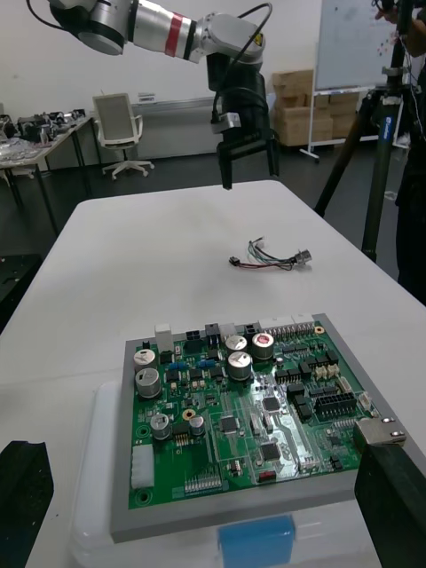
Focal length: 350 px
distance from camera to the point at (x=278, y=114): 459.8 centimetres.
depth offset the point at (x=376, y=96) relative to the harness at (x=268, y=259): 25.1 centimetres.
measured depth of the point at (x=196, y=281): 69.5 centimetres.
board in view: Yes.
